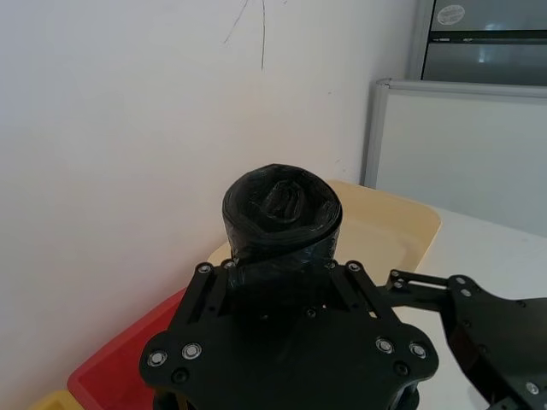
What's the z-distance of point <367, 203> from the camera?
(a) 43 inches
(b) 27 inches
Answer:
b
Estimate how far from the lens point <61, 144> is.
(a) 12 inches
(b) 55 inches
(c) 117 inches
(d) 26 inches
Answer:
a
Which of point <255, 373> and point <183, 314> is the camera farther from?
(a) point <183, 314>
(b) point <255, 373>
Answer:
a
What's the depth to point <214, 35>?
(a) 6 inches
(b) 10 inches
(c) 16 inches
(d) 26 inches
Answer:
c
